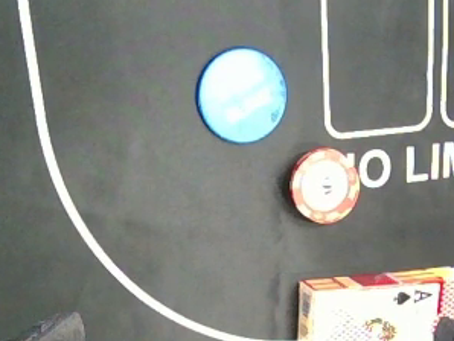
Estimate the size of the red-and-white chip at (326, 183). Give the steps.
Real size ~ 4.2 cm
Edge pixels: (326, 148), (326, 223)
Apparent size = 223 - 148 = 75 px
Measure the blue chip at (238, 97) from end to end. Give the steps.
Real size ~ 5.0 cm
Edge pixels: (209, 128), (274, 62)
Apparent size = sqrt((274 - 209)**2 + (128 - 62)**2) = 93 px
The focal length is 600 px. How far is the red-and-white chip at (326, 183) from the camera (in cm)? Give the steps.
Distance from the camera = focal length * real size / apparent size = 600 * 4.2 / 75 = 33.6 cm
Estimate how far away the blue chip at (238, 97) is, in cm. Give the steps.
Distance from the camera = focal length * real size / apparent size = 600 * 5.0 / 93 = 32.3 cm
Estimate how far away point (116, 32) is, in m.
0.289
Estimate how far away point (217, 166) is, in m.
0.324
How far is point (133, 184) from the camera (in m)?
0.311
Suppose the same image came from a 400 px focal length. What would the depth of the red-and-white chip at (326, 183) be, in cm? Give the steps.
Distance from the camera = focal length * real size / apparent size = 400 * 4.2 / 75 = 22.4 cm
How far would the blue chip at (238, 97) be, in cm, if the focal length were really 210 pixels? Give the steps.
Distance from the camera = focal length * real size / apparent size = 210 * 5.0 / 93 = 11.3 cm
